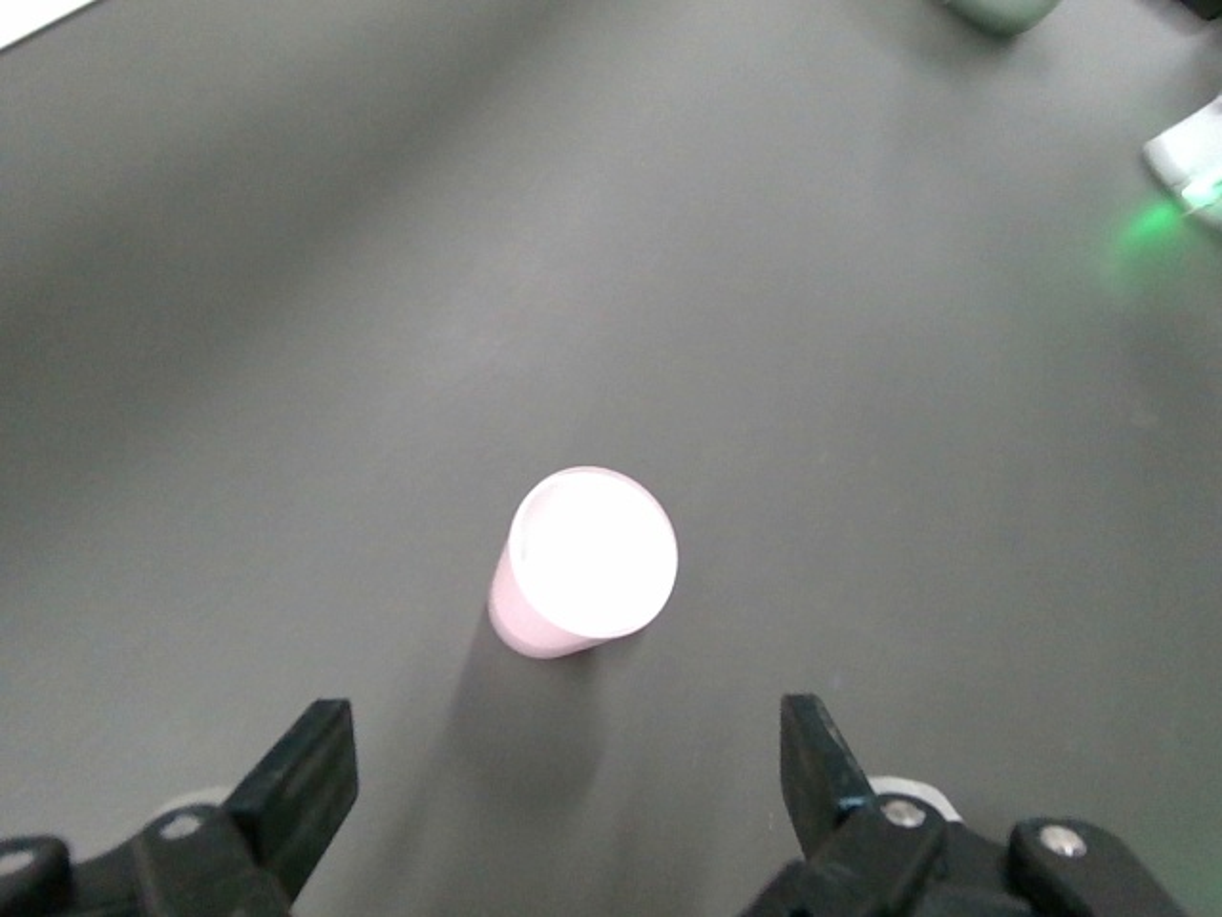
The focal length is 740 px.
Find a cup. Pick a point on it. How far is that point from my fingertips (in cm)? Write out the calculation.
Where the fingertips would meet: pixel (570, 746), depth ≈ 16.4 cm
Cup: pixel (587, 568), depth ≈ 31.9 cm
Ahead = object depth - fingertip depth = 31.9 - 16.4 = 15.5 cm
Right of the fingertips ≈ -0.3 cm
Down from the fingertips ≈ -1.9 cm
Total distance = sqrt(ahead^2 + right^2 + down^2) = sqrt(15.5^2 + (-0.3)^2 + (-1.9)^2) = 15.6 cm
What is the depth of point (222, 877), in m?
0.090
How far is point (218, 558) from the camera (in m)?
0.331
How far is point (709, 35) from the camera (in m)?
0.721
